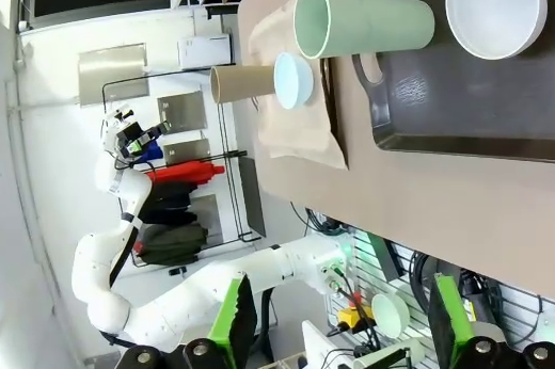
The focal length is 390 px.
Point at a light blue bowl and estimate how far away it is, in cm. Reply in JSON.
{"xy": [294, 79], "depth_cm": 71.4}
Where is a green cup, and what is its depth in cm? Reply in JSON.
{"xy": [338, 20], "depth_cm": 37.3}
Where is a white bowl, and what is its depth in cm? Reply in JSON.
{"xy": [495, 2], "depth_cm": 35.7}
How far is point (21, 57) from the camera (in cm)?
297.4
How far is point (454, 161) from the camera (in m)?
0.488
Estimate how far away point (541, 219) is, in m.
0.385
